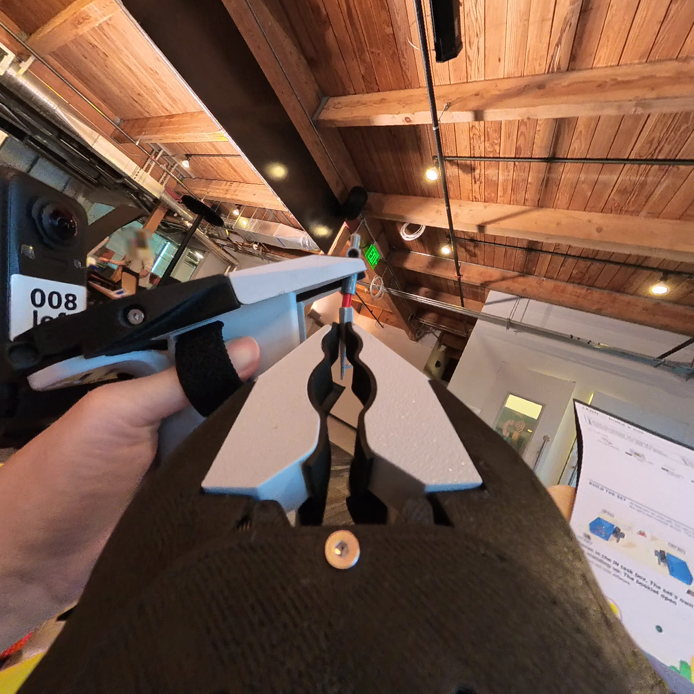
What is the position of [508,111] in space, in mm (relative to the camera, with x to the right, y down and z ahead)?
(1096, -1603, 1982)

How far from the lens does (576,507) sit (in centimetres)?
40.8

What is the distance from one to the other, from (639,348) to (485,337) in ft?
5.88

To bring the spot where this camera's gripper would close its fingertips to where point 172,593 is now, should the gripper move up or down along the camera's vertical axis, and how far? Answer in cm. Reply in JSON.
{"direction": "down", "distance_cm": 5.1}

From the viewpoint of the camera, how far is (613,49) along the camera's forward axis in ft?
5.57

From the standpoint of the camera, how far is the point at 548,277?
3832mm

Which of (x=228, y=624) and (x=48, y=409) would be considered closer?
(x=228, y=624)

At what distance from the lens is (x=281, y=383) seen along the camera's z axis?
0.09 metres

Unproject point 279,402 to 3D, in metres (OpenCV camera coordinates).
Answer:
(-0.020, 0.016, 0.086)

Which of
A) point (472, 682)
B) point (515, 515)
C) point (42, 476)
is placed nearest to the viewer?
point (472, 682)

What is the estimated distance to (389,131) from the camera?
2.91m

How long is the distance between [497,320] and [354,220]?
253.0 cm

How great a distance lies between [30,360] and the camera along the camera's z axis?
4.61 inches

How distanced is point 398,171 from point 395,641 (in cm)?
394.4

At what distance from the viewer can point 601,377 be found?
3.80 meters

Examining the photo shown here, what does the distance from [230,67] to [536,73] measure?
7.067 feet

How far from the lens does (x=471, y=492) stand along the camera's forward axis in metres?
0.06

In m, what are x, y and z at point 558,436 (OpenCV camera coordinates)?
(2.741, 1.161, 3.777)

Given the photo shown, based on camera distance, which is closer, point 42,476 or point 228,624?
point 228,624

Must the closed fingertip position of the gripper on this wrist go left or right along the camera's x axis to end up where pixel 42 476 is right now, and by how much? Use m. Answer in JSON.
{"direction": "left", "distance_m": 0.098}

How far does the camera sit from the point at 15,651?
0.23 meters

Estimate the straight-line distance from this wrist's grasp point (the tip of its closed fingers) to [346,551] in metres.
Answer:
0.11

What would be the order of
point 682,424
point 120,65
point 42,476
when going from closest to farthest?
point 42,476
point 682,424
point 120,65

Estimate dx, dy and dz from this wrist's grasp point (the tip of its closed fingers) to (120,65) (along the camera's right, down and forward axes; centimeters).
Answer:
(-300.0, -371.5, 370.0)

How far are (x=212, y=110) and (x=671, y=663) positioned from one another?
3105mm

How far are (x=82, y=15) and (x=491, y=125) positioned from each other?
4064 millimetres
